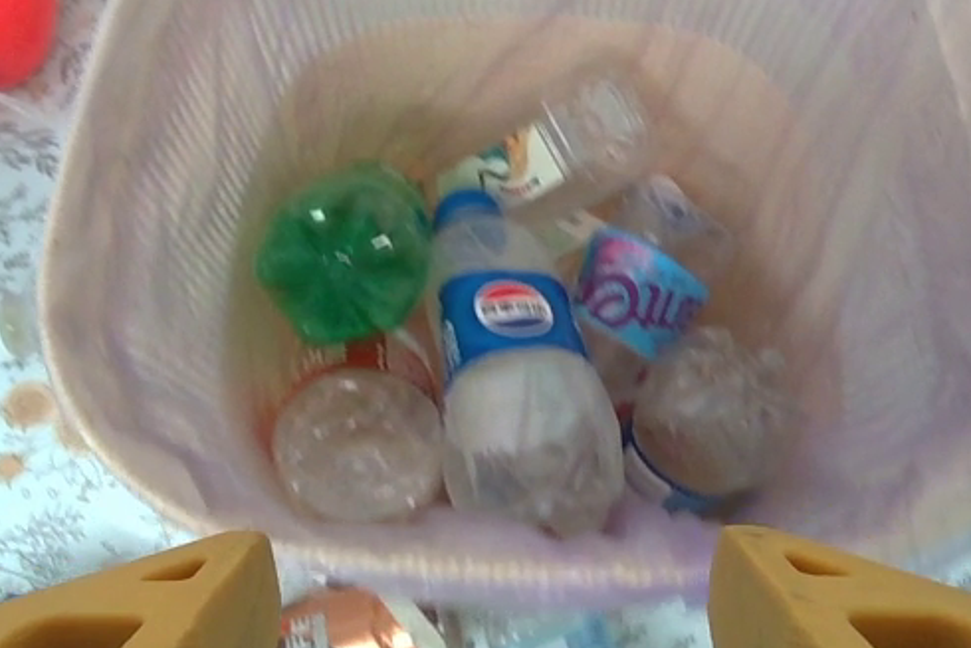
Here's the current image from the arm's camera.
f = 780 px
**Would the bin located at (151, 167) have to shift to the right or to the left to be centred horizontally in the shot?**
Right.

**Moving forward 2.4 inches, would the gripper's fingertips go farther than the Pepsi bottle located at (520, 375)? Return a boolean.**
False

**With the bin located at (151, 167) as the goal, is the required motion of the Pepsi bottle located at (520, 375) to the left or to the right in the image?**
Left.

**On screen, relative to the Pepsi bottle located at (520, 375), is the bin located at (151, 167) up or down?**
Up.

